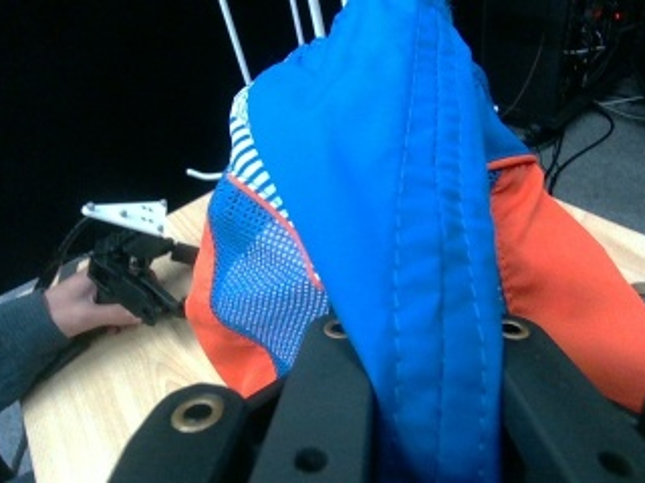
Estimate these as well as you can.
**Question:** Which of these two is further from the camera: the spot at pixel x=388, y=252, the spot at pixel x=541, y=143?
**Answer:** Looks like the spot at pixel x=541, y=143.

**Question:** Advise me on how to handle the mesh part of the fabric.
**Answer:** Grip it gently and avoid snagging the mesh, since it could tear.

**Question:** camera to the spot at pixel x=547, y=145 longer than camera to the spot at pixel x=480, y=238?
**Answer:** Yep.

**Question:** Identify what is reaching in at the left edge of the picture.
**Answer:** It is a person's hand and forearm in a dark grey sleeve.

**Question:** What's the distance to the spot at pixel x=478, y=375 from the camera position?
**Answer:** About 2.6 in.

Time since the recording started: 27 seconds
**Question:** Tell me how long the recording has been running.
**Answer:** The recording has been running for 27 seconds.

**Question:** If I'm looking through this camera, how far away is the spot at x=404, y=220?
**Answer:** 3.0 in, roughly.

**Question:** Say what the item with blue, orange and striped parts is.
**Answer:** It is a piece of fabric, possibly a garment, with a mesh panel.

